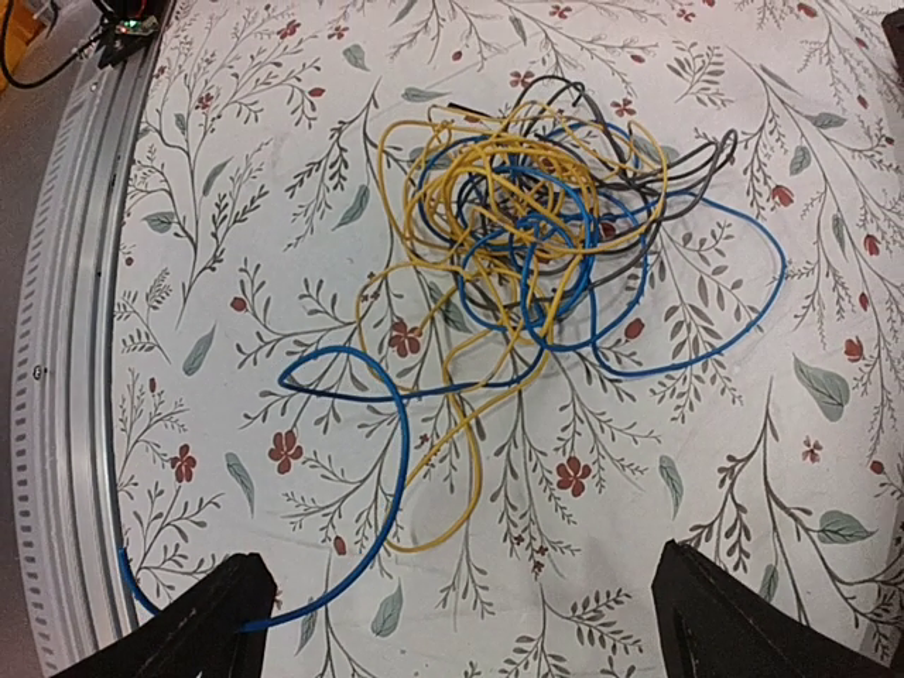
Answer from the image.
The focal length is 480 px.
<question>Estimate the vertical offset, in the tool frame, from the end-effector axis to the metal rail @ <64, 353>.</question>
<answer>2.9 cm down</answer>
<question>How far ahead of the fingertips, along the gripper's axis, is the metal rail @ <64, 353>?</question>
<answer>approximately 15.9 cm</answer>
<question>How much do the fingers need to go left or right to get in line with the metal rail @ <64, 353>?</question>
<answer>26.0 cm left</answer>
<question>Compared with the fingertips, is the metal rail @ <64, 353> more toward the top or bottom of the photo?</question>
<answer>top</answer>
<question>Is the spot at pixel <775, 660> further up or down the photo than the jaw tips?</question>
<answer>down</answer>
